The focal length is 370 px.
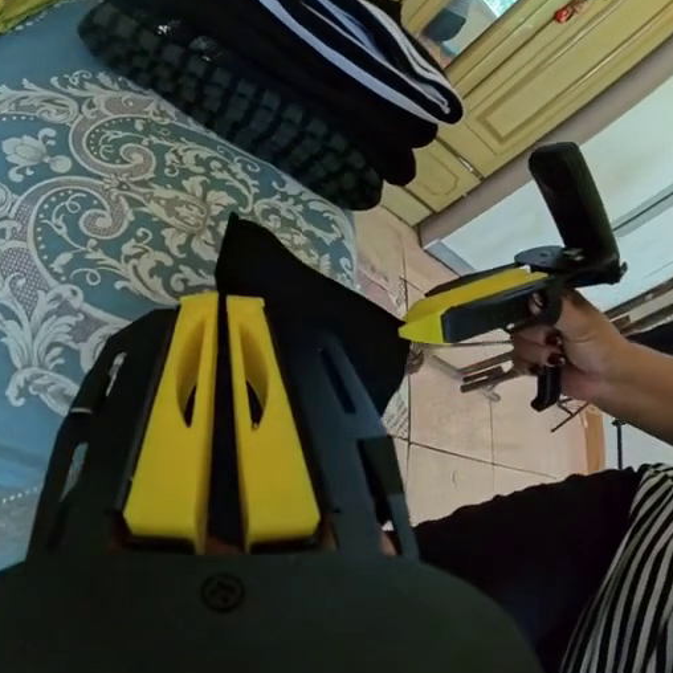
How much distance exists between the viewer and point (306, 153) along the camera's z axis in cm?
40.9

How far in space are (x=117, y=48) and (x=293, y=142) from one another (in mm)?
236

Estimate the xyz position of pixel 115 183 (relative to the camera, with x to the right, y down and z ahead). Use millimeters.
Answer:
(-198, -144, 283)

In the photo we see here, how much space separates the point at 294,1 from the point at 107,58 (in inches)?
9.02

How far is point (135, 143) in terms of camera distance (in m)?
0.311

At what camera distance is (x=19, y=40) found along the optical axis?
0.239 m

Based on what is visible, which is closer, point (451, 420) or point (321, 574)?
point (321, 574)

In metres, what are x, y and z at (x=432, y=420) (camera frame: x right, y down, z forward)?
(0.436, 0.366, 1.653)

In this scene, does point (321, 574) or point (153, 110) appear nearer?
point (321, 574)

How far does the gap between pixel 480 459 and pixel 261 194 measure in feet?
6.113

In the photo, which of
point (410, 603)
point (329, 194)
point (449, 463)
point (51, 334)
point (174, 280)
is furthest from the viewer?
point (449, 463)

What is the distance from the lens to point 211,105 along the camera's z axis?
356 millimetres

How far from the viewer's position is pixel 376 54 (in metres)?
0.310

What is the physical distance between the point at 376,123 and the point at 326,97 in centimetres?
6.2

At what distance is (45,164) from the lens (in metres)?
0.239

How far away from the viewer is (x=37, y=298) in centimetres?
21.3

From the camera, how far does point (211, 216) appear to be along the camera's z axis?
0.345m

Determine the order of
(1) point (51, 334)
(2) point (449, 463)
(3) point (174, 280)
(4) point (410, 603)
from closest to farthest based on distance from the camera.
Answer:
(4) point (410, 603) < (1) point (51, 334) < (3) point (174, 280) < (2) point (449, 463)

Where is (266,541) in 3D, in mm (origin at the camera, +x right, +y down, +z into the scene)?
(-11, 38, 63)

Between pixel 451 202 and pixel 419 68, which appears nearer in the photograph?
pixel 419 68

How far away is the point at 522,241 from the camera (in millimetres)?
1965

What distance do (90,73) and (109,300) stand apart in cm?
29.9

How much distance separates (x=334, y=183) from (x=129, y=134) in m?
0.249
